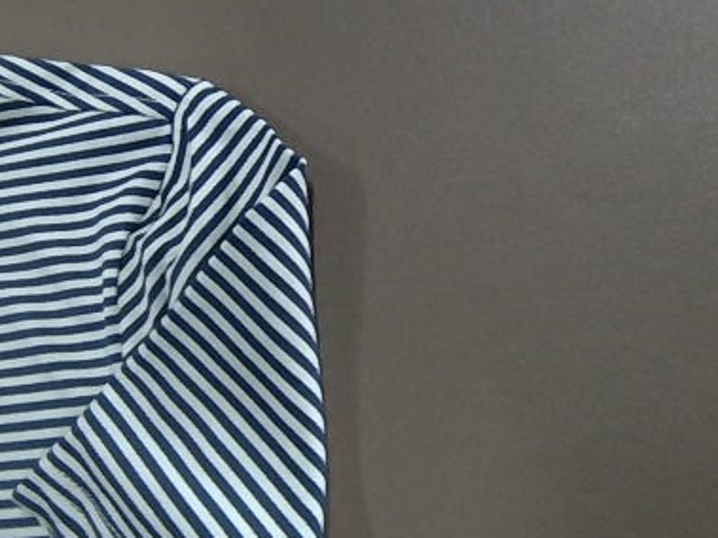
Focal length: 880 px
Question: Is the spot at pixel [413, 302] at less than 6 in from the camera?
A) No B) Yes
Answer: A

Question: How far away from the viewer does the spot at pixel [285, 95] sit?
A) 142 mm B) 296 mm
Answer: B

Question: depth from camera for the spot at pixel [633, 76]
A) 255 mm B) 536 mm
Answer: A

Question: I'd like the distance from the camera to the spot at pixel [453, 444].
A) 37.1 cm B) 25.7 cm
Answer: B

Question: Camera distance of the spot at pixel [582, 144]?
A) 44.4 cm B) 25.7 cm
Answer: B

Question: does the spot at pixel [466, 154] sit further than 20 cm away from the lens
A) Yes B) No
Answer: A

